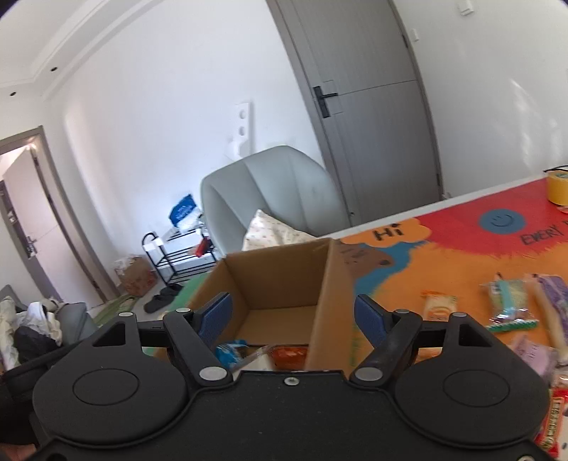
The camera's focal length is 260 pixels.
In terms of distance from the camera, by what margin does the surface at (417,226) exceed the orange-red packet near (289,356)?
That's about 19.8 centimeters.
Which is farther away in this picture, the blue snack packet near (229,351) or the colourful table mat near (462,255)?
The colourful table mat lies farther out.
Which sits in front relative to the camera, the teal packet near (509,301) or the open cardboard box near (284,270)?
That's the teal packet.
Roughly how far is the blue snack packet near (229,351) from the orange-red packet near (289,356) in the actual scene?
Approximately 7.1 centimeters.
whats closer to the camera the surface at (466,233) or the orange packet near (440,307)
The orange packet near (440,307) sits closer.
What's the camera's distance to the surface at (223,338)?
About 31.5 centimeters from the camera.
